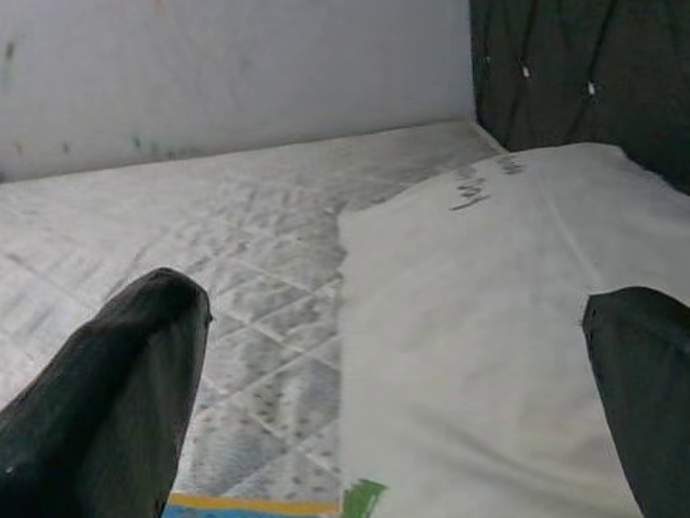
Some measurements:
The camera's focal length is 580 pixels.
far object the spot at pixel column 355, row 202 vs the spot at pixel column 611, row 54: The spot at pixel column 355, row 202.
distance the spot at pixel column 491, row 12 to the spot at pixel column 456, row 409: 103.1 cm.
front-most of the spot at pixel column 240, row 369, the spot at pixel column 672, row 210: The spot at pixel column 672, row 210.
